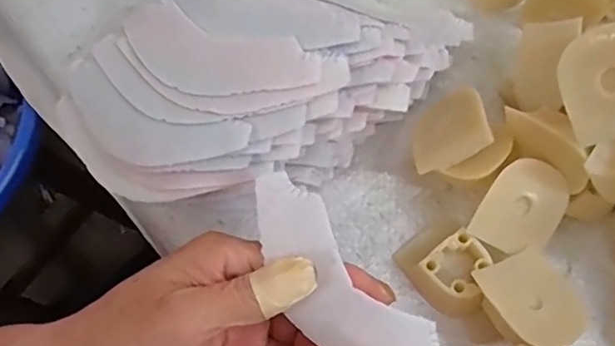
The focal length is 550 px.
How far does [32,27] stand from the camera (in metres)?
0.317

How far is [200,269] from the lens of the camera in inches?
8.64

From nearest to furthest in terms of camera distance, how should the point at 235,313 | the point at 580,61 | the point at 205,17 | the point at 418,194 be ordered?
the point at 235,313
the point at 580,61
the point at 205,17
the point at 418,194

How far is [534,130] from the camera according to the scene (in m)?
0.259

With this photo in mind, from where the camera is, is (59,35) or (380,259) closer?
(380,259)

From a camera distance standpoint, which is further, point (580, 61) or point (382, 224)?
point (382, 224)

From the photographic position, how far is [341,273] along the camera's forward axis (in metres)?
0.220

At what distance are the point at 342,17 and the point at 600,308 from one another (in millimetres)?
191

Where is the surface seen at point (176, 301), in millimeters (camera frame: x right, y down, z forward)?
(-49, 48, 206)

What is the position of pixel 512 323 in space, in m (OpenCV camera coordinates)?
(0.092, 0.068, 0.246)

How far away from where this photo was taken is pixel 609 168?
24.5cm

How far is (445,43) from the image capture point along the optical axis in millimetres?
293

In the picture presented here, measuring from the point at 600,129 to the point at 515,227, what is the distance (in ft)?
0.199

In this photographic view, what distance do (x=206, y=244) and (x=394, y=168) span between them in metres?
0.120

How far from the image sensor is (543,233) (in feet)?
0.885

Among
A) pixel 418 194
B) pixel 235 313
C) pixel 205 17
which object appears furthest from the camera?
pixel 418 194

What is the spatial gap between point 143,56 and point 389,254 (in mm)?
157

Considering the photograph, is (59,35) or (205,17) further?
(59,35)

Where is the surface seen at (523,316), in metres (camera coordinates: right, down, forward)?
(0.097, 0.065, 0.246)

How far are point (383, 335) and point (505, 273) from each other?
73 millimetres

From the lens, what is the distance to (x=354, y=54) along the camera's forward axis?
0.814 ft

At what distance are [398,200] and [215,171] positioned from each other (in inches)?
3.99

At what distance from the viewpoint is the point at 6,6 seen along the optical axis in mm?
323
